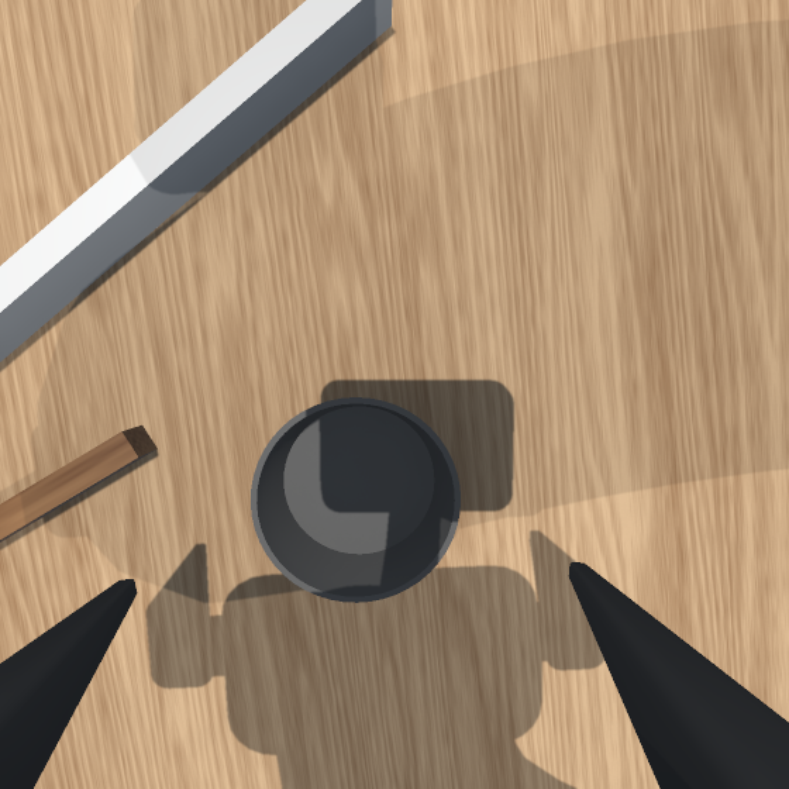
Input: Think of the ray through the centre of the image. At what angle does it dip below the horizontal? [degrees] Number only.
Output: 85
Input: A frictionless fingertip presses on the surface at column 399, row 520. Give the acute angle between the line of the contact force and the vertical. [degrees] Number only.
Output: 0
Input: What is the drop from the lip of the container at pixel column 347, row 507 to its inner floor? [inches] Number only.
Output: 0.9
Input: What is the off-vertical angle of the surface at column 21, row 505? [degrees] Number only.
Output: 90
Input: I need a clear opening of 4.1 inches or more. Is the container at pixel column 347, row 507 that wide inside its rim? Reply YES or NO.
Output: NO
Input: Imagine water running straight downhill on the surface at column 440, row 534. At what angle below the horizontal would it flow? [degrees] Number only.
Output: 81
